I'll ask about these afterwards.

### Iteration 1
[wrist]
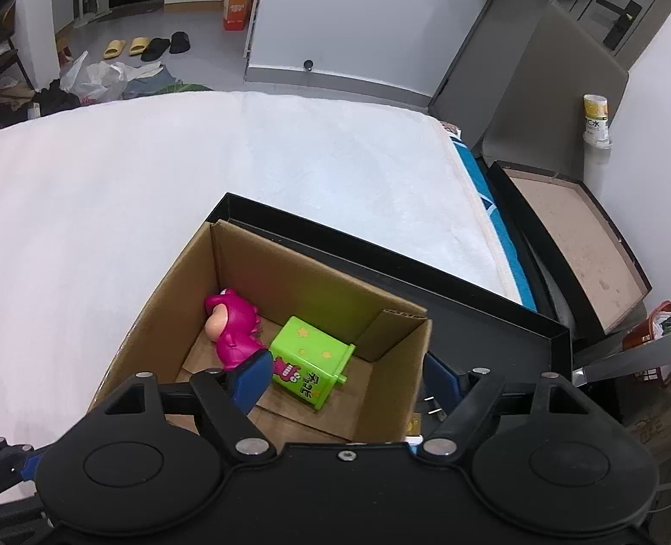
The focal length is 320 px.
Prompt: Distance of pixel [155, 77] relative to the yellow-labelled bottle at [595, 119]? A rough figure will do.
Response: It comes to 165 cm.


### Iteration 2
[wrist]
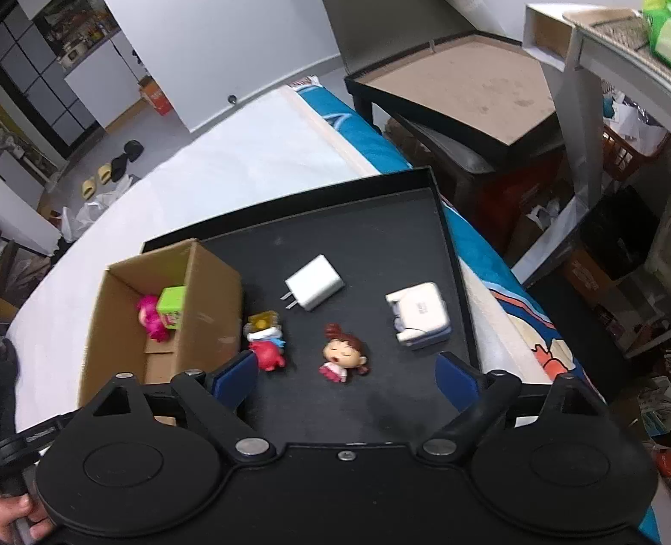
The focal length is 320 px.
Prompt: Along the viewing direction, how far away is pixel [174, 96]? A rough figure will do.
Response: Estimated at 122 cm.

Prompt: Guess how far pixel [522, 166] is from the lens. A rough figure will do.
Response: Pixel [522, 166] sits about 39 cm away.


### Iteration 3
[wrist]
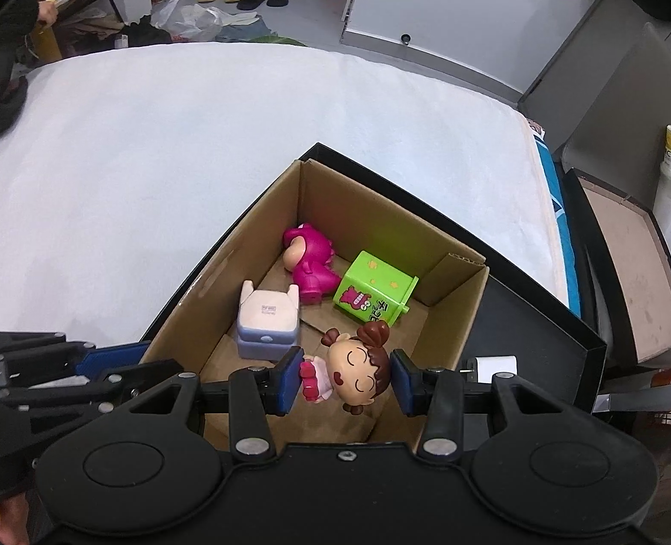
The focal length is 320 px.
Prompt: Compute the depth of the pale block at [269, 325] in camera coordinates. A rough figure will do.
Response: Roughly 22 cm from the viewpoint.

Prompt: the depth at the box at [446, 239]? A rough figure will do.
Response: 21 cm from the camera.

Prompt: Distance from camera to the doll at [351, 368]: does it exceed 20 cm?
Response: No.


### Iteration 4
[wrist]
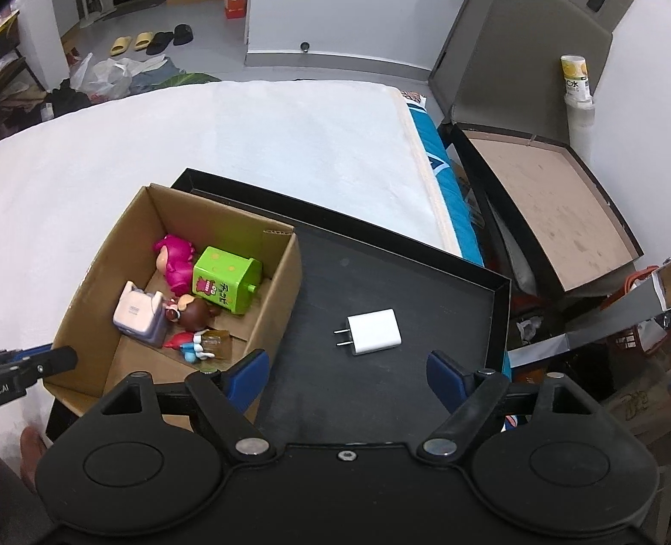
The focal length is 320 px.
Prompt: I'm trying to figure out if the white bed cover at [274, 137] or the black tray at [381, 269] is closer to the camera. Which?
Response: It looks like the black tray is nearer.

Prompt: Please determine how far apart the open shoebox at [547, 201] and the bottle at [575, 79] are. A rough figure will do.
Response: My estimate is 33 cm.

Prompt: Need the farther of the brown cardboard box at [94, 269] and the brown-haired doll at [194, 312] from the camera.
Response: Farther: the brown-haired doll


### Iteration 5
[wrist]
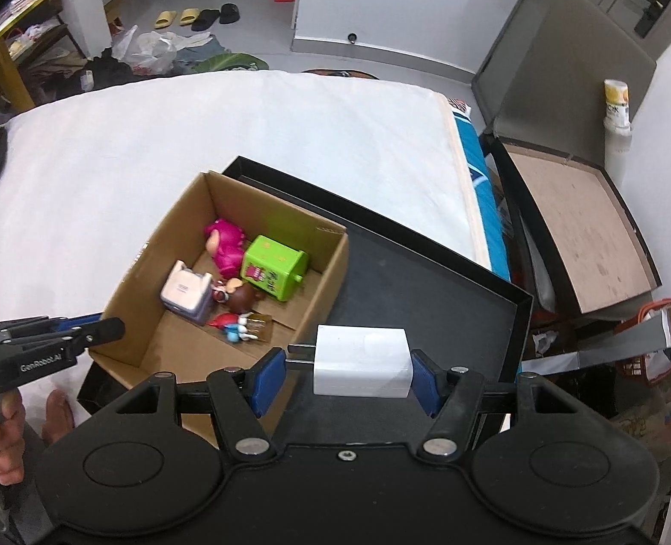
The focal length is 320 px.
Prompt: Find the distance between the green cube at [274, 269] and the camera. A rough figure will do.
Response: Close to 29 cm.


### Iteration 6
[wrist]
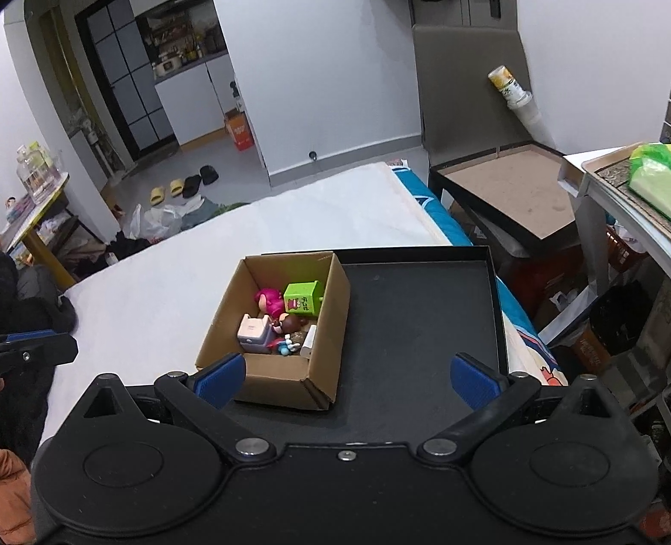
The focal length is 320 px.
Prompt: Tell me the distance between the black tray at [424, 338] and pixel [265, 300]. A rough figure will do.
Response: They're about 25 cm apart.

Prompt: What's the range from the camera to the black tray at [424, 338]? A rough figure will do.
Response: The black tray at [424, 338] sits about 44 cm away.

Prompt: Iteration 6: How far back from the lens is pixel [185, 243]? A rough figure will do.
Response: Close to 75 cm.

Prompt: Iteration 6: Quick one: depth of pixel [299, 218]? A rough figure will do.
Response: I'd say 71 cm.

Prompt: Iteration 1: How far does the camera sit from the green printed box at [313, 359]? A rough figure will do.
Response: Around 21 cm.

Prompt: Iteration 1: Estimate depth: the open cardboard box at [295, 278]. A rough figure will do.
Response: Looks like 21 cm.

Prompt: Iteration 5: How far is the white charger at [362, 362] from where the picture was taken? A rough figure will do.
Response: It's 13 cm away.

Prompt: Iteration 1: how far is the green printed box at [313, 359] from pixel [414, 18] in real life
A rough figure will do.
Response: It comes to 147 cm.

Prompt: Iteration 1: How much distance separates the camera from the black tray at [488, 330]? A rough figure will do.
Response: I'd say 32 cm.

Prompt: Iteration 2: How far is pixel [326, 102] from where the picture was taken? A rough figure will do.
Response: About 50 cm.

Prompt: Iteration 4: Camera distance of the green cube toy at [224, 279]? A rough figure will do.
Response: Around 27 cm.

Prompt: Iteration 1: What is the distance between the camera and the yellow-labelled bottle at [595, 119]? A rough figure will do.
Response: I'd say 50 cm.

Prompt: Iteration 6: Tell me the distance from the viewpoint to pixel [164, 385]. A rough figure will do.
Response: Approximately 8 cm.

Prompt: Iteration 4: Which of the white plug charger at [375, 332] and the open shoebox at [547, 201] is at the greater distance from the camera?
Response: The open shoebox is farther.

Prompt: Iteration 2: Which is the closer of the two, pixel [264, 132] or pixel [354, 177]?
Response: The nearer one is pixel [354, 177].

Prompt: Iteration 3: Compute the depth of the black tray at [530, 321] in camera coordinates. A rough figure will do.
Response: It's roughly 31 cm from the lens.

